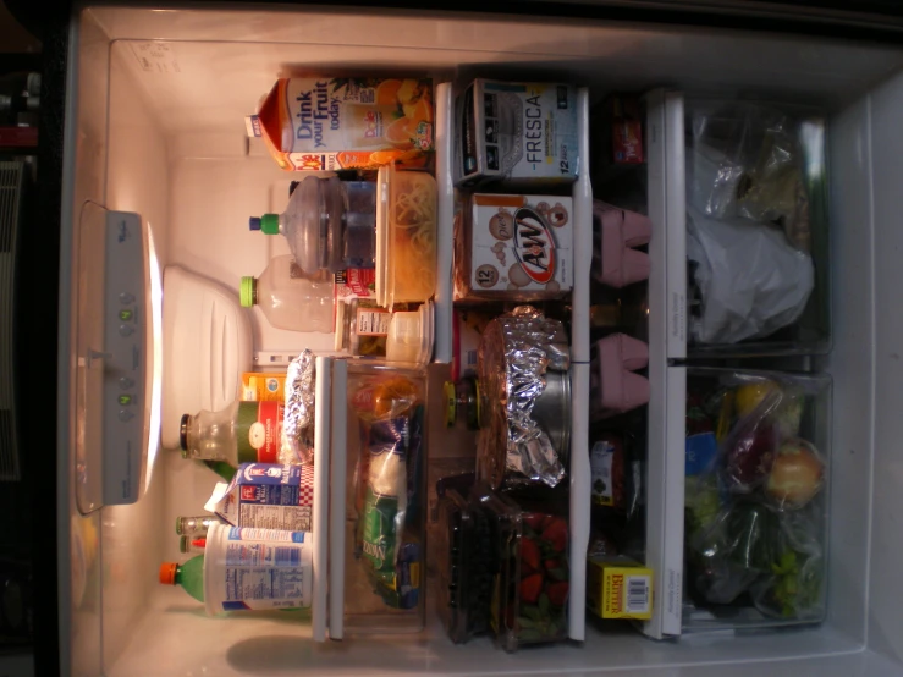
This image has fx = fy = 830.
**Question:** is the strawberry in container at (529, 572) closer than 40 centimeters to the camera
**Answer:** No.

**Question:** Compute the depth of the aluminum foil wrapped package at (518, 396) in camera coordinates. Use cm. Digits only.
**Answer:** 110.6

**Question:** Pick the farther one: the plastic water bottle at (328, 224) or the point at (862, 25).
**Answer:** plastic water bottle at (328, 224)

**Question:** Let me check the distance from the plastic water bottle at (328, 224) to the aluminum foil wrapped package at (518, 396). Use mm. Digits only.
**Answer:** 359

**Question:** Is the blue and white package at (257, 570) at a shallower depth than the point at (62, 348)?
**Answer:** No.

